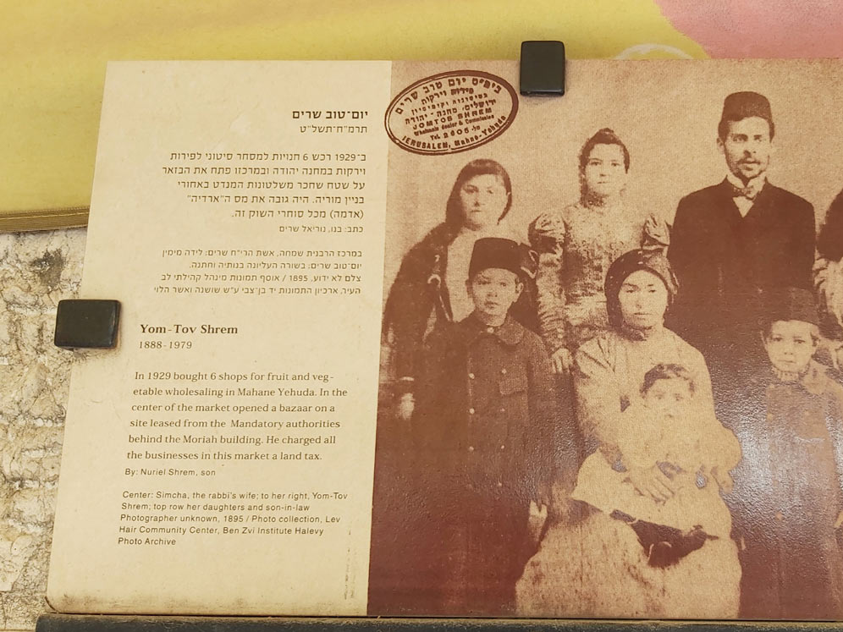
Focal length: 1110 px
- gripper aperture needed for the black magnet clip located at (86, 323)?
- ~1.3 inches.
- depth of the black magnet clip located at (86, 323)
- ~22.3 inches.
